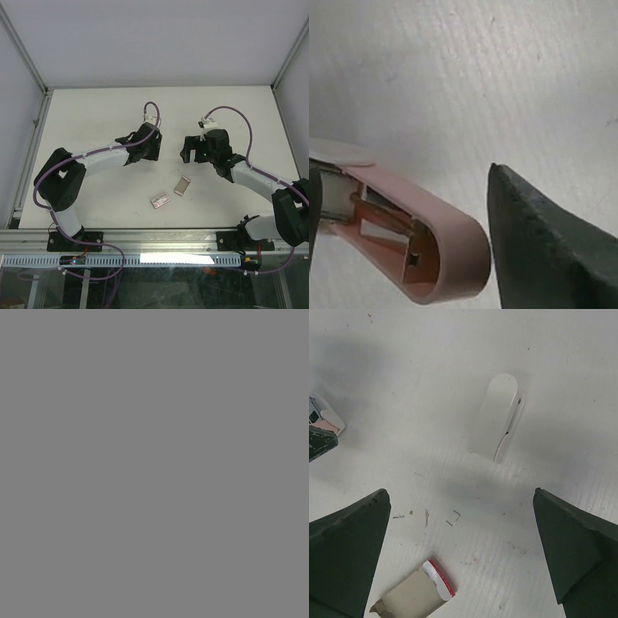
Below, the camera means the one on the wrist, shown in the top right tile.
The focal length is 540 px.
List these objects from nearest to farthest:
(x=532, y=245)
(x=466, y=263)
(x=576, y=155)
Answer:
1. (x=532, y=245)
2. (x=466, y=263)
3. (x=576, y=155)

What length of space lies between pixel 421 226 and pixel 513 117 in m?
0.074

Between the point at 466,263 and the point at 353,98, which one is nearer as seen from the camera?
the point at 466,263

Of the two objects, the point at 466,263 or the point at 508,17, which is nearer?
the point at 466,263

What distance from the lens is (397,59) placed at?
18.5 centimetres

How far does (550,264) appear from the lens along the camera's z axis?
0.295 ft

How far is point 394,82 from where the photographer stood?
187mm

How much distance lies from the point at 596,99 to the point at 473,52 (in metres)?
0.050

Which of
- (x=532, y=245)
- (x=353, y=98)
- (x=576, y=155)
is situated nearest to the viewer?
(x=532, y=245)

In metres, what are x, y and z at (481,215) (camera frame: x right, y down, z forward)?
(0.006, 0.022, 0.205)

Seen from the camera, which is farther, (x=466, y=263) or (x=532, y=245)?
(x=466, y=263)

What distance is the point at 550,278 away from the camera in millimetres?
90

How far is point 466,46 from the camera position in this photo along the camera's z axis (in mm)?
190

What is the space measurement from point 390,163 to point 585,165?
2.91 inches

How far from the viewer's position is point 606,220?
0.216m

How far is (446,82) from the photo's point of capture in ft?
0.627

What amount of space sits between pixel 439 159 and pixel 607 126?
0.212ft

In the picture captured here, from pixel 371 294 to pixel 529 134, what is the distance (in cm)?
8.4

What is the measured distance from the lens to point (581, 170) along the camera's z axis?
20.9cm

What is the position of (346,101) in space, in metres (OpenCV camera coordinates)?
(-0.041, -0.019, 0.185)

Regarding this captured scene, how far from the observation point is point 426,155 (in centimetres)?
19.5

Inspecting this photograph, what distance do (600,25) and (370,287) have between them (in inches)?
5.07

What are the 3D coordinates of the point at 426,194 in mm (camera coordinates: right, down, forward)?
(-11, 11, 151)
